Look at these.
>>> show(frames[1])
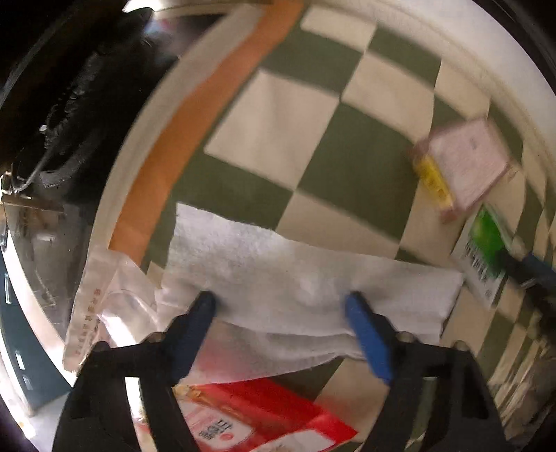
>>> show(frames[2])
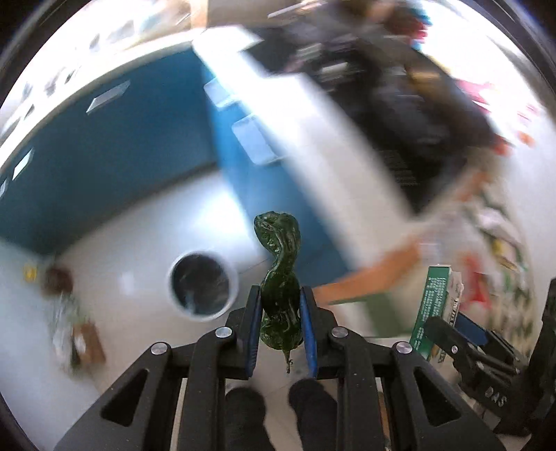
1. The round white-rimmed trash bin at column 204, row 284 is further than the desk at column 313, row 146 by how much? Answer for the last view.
0.505 m
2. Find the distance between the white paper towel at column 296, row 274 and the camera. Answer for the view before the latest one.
0.109 m
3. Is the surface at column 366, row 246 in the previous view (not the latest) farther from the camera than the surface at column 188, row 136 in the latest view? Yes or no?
no
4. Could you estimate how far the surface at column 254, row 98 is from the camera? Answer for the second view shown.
0.316 m
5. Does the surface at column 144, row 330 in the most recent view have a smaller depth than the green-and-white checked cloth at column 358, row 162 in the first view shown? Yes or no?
no
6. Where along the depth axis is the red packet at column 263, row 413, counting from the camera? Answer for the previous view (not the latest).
0.097 m
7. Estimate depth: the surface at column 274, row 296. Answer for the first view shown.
0.109 m
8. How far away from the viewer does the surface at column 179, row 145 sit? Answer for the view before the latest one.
0.114 m
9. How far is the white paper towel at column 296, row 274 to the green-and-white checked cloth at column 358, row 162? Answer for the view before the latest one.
0.072 m
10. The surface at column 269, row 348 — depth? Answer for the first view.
0.106 m
